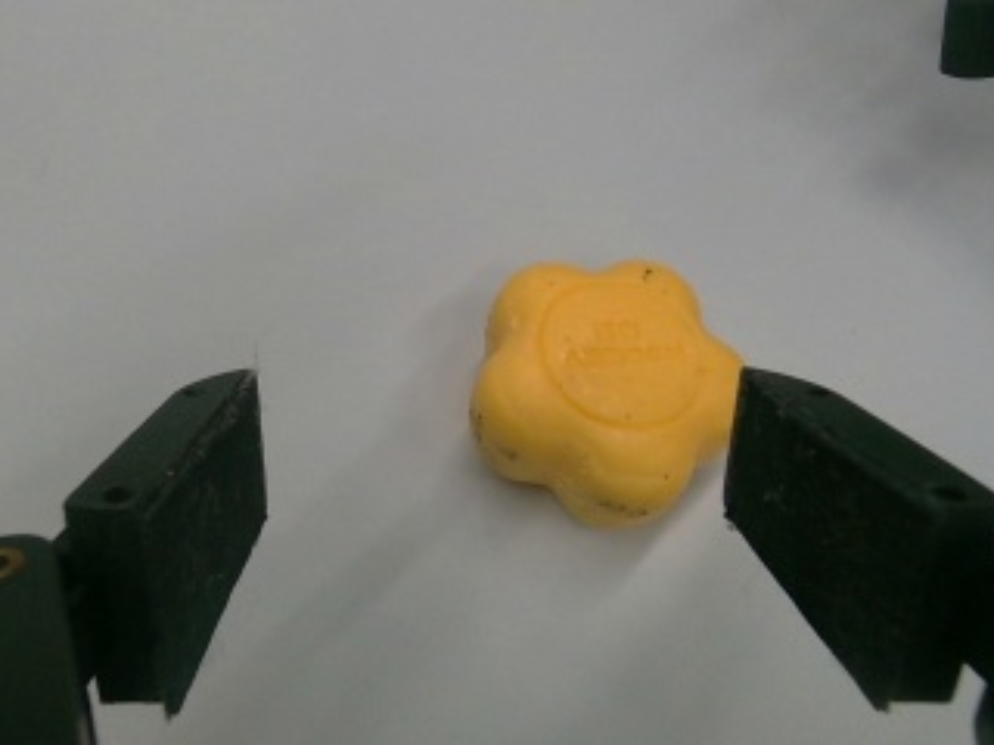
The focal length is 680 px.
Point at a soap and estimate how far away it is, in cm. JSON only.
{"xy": [607, 386], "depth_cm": 14.6}
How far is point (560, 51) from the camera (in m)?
0.256
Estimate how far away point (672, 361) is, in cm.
15.0
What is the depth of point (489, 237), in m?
0.209
